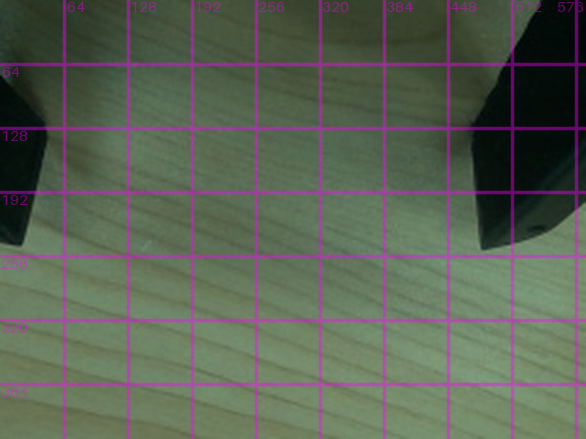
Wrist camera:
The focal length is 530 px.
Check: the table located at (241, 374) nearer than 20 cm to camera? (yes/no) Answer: yes
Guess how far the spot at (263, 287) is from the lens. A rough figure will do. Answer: 12 cm
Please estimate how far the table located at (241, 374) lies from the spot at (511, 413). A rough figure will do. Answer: 7 cm
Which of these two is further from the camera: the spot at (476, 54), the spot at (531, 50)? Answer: the spot at (476, 54)
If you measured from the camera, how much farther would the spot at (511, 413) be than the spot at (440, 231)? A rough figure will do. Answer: 2 cm
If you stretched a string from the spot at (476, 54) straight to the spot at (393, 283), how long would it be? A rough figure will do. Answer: 5 cm
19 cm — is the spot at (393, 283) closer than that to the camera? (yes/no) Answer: yes
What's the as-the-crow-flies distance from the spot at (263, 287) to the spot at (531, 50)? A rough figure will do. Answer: 7 cm
